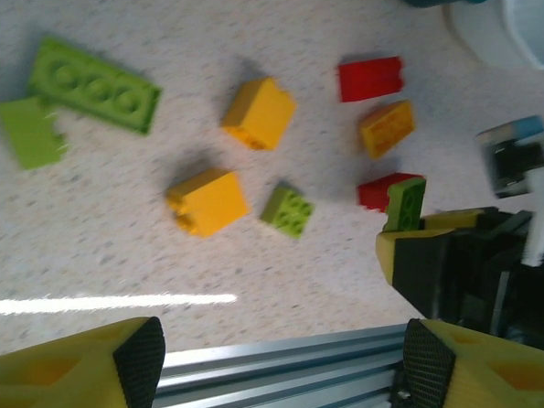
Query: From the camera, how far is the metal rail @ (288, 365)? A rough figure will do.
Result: roughly 337 mm
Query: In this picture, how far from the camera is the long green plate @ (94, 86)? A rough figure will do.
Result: roughly 198 mm
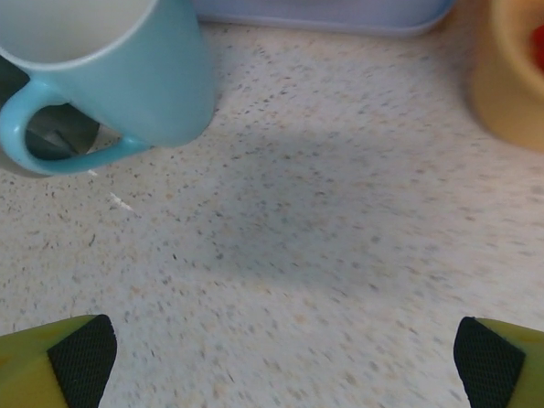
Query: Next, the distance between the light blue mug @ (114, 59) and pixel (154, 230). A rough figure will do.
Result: roughly 112 mm
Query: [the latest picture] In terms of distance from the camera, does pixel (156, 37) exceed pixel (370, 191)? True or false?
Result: false
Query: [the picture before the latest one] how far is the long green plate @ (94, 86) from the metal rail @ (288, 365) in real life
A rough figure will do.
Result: roughly 284 mm
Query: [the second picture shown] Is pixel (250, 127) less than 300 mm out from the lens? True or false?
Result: true
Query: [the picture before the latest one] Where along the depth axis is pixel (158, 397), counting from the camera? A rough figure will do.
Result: roughly 265 mm
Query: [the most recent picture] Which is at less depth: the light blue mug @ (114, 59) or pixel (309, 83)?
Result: the light blue mug @ (114, 59)
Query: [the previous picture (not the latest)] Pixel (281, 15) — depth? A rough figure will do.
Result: roughly 268 mm
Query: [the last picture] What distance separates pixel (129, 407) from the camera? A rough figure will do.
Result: roughly 198 mm
